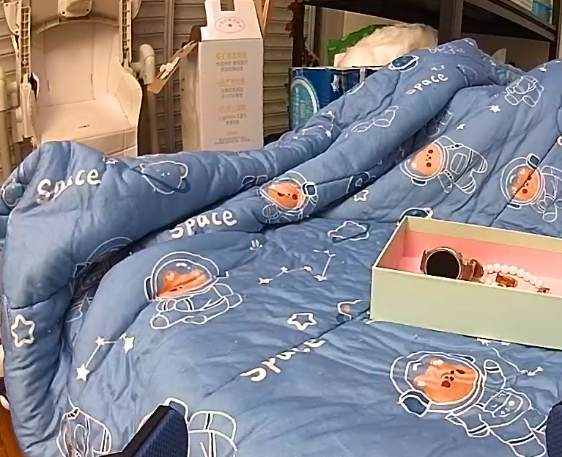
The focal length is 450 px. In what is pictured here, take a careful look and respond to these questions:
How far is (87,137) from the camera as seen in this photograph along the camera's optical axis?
1201mm

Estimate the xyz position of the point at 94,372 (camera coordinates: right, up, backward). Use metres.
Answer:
(-0.159, -0.112, -0.337)

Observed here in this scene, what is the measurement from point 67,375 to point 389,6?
1115 mm

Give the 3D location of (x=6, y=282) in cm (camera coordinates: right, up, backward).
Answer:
(-25.8, -4.0, -36.1)

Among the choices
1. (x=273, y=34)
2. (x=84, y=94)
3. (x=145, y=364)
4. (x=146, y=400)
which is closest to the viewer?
(x=146, y=400)

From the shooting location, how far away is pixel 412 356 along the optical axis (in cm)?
31.3

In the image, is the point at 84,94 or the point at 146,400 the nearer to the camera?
the point at 146,400

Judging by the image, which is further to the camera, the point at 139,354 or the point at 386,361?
the point at 139,354

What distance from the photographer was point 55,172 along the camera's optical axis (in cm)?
41.4

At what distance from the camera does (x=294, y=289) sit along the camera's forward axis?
407mm

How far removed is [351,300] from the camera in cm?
39.4

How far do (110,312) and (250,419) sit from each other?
0.584ft

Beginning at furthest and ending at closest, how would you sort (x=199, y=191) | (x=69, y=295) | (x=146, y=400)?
(x=199, y=191)
(x=69, y=295)
(x=146, y=400)

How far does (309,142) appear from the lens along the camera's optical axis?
635 millimetres

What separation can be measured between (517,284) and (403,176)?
0.221 meters

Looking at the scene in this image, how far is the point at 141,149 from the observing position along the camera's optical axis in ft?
4.544

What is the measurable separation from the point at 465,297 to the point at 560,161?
364mm

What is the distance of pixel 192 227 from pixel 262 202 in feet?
0.311

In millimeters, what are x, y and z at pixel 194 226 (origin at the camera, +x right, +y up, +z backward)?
(-93, 3, -477)

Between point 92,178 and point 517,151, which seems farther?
point 517,151

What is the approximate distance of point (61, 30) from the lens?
121.0cm

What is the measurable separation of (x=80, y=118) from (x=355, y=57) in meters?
0.841

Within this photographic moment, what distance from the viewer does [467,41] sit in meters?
0.789
